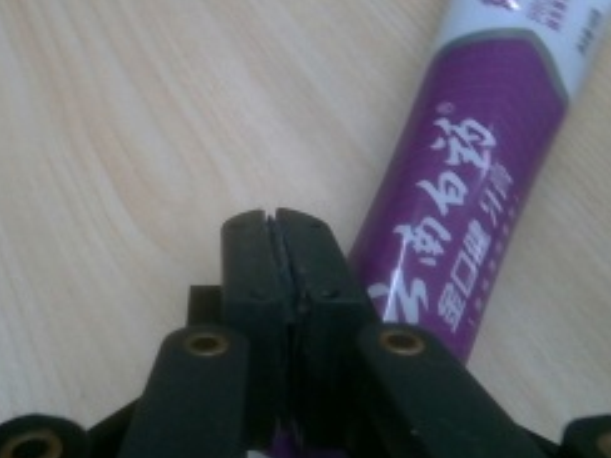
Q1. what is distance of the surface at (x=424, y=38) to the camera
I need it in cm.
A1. It's about 16 cm away.

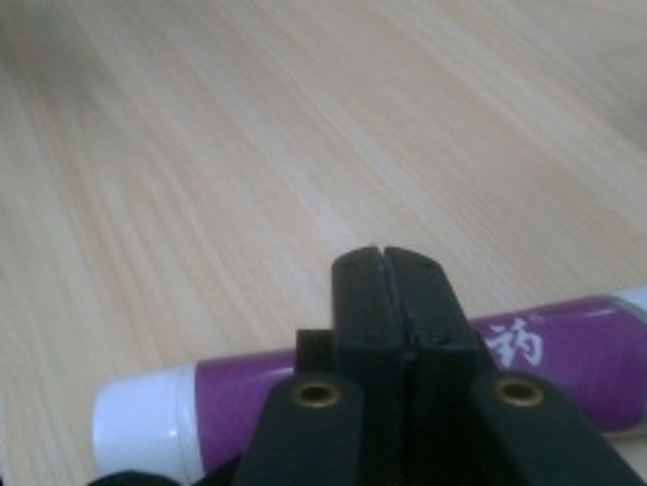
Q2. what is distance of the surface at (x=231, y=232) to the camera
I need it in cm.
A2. It's about 19 cm away.

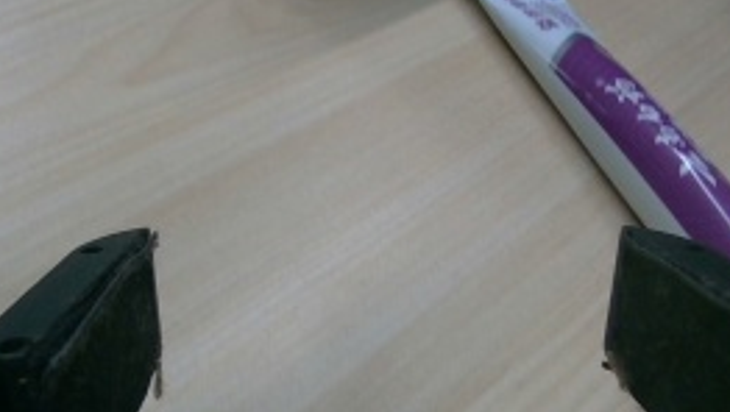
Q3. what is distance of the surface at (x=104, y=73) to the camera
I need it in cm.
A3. It's about 22 cm away.

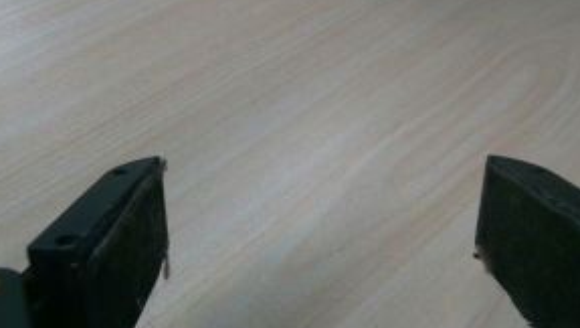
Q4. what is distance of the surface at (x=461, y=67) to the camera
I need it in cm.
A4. It's about 20 cm away.

